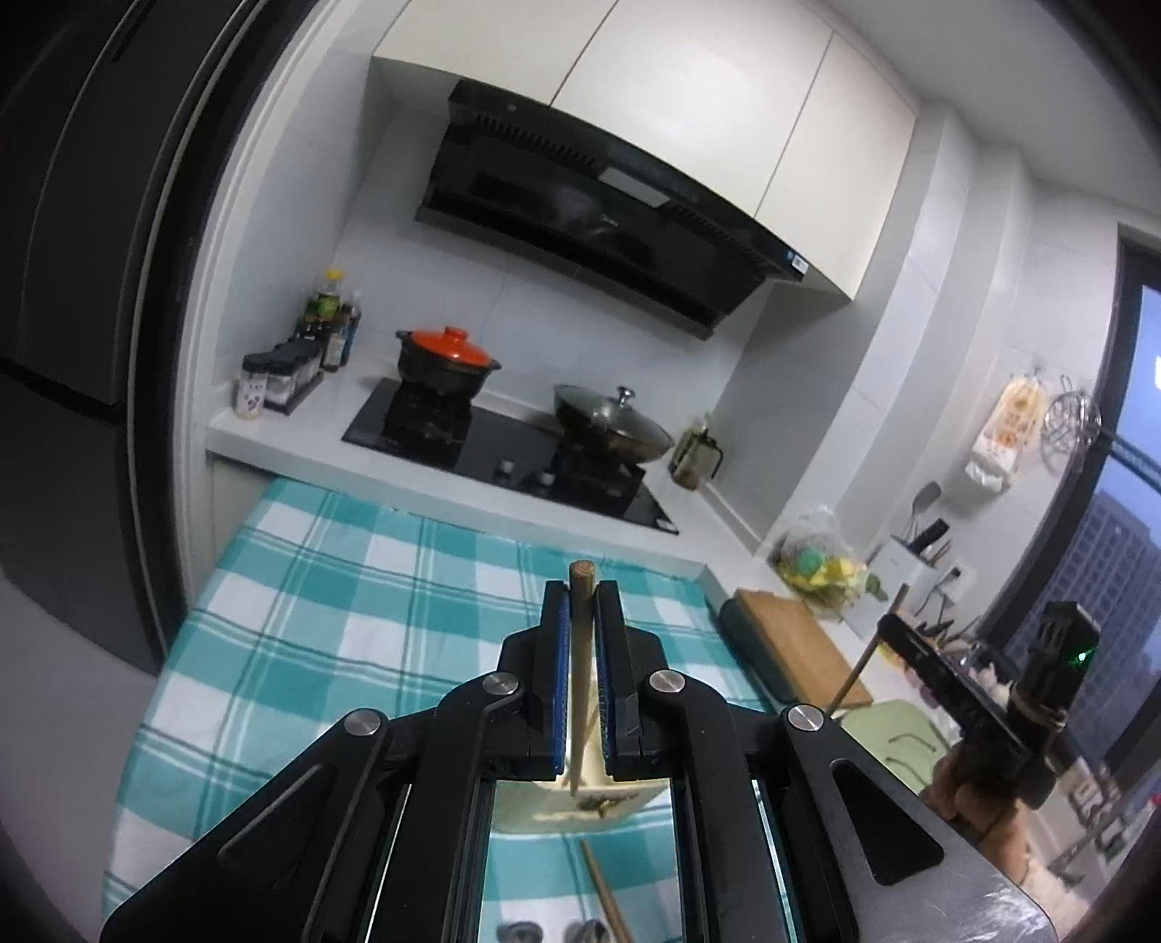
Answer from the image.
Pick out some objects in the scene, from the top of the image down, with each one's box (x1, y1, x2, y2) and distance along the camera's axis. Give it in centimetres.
1. black range hood: [417, 80, 808, 339], 85.4 cm
2. black pot with orange lid: [396, 326, 501, 400], 86.4 cm
3. seasoning jar: [286, 341, 313, 390], 75.8 cm
4. seasoning jar: [266, 351, 298, 407], 68.5 cm
5. seasoning jar: [234, 354, 268, 419], 62.0 cm
6. black gas stove: [343, 379, 678, 534], 87.9 cm
7. wooden cutting board: [736, 590, 872, 707], 76.8 cm

